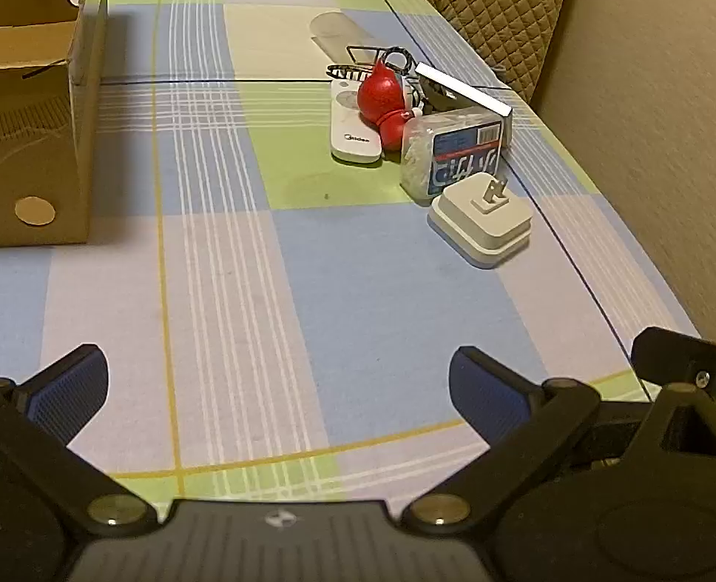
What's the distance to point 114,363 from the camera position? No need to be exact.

I'd estimate 0.27 m.

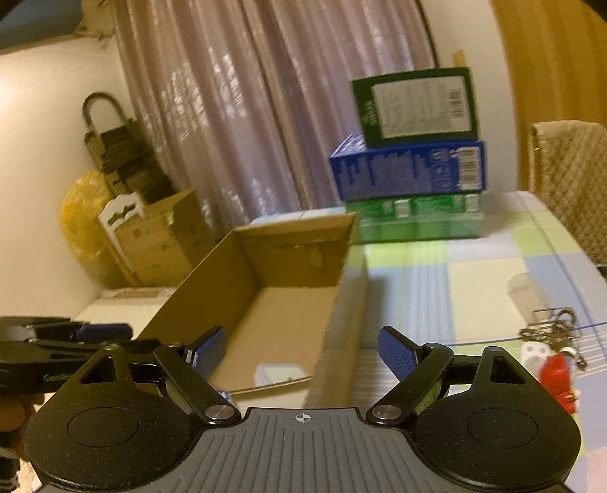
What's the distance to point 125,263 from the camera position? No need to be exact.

I'd estimate 1.27 m.

